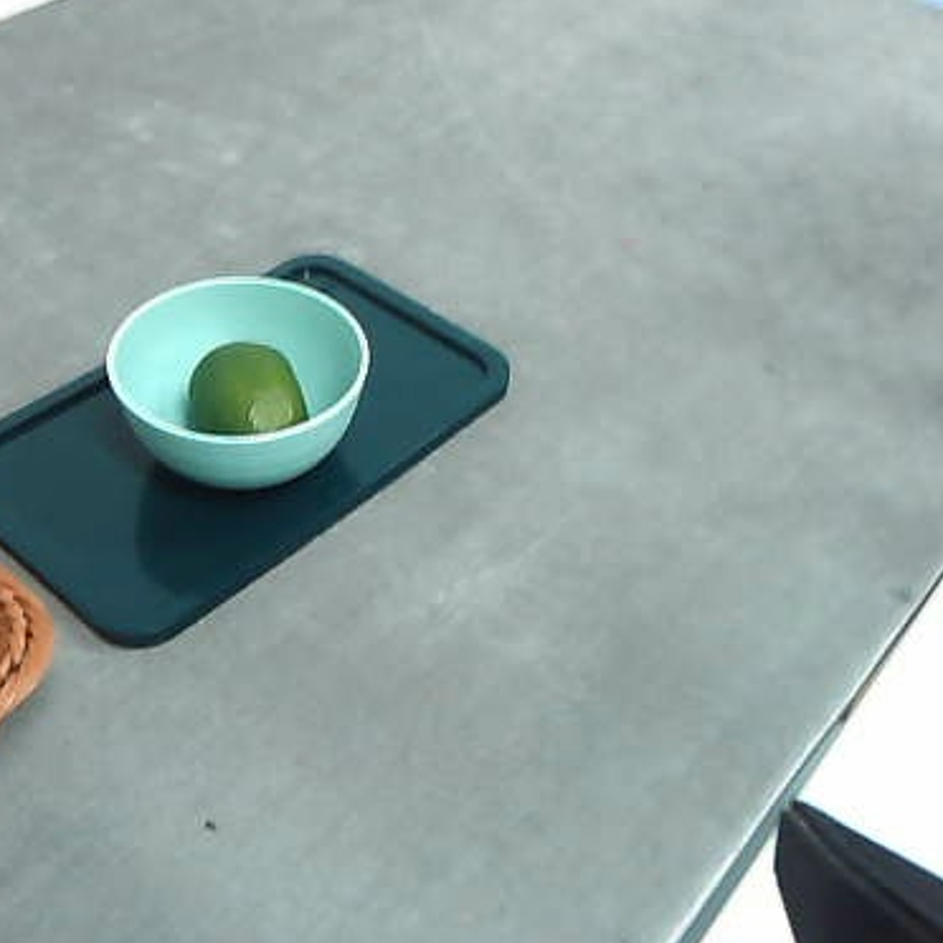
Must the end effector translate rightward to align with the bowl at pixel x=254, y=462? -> No
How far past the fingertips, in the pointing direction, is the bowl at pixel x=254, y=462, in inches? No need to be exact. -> 16 in
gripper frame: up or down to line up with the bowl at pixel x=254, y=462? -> Down
